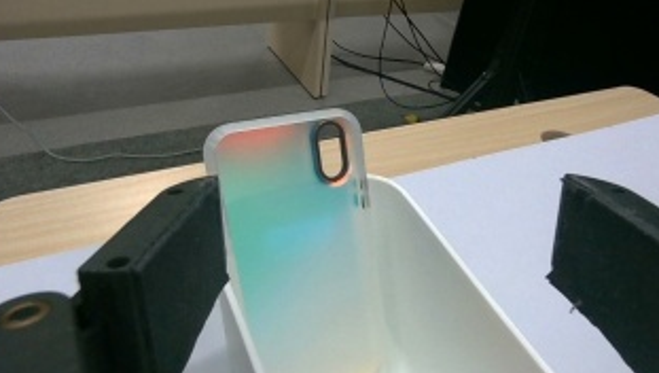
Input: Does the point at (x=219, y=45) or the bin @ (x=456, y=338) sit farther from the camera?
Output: the point at (x=219, y=45)
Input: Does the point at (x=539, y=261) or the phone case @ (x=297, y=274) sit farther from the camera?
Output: the point at (x=539, y=261)
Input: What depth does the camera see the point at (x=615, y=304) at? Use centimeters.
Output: 8.1 cm
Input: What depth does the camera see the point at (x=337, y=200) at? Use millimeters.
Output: 229 mm
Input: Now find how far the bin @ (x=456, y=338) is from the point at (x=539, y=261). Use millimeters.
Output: 167 mm
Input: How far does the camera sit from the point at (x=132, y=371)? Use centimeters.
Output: 7.0 cm
